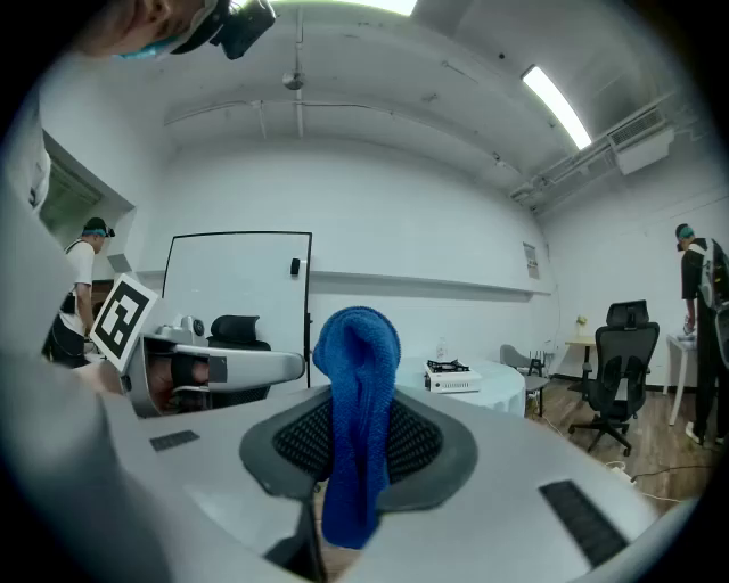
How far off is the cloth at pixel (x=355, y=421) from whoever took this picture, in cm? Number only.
8
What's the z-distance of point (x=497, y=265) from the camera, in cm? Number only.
175
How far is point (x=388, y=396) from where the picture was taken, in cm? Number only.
8
